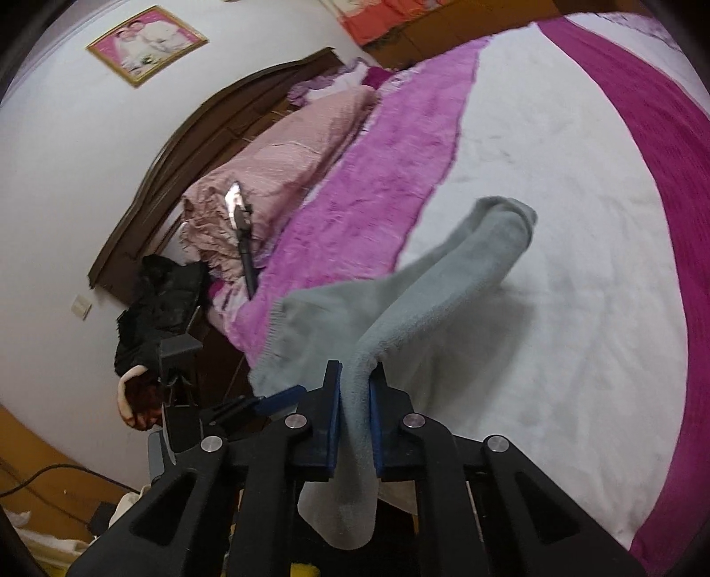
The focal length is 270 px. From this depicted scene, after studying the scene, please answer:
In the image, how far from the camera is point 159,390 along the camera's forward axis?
635 millimetres

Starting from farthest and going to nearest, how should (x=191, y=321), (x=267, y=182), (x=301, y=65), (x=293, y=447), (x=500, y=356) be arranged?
1. (x=301, y=65)
2. (x=191, y=321)
3. (x=267, y=182)
4. (x=500, y=356)
5. (x=293, y=447)

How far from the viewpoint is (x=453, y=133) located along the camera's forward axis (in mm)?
398

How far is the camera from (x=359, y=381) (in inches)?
3.96

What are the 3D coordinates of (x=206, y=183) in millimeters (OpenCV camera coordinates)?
(-512, -396, 784)

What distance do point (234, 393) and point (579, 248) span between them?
98.0 cm

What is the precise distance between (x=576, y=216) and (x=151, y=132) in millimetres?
1518

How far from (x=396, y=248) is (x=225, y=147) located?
4.123ft

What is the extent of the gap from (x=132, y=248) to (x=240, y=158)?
2.003 ft

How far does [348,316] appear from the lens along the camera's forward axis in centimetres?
27.6

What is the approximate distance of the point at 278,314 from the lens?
329 millimetres

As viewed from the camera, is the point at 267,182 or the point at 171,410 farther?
the point at 267,182

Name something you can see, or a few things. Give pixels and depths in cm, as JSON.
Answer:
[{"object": "pants", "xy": [443, 284], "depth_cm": 11.9}]

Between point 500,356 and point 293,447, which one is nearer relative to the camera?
point 293,447

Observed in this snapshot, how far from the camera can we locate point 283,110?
1.198m

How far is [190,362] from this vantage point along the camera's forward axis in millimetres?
147

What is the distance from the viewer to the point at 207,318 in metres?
0.791

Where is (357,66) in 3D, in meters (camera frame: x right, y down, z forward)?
(0.017, -1.562, 1.354)
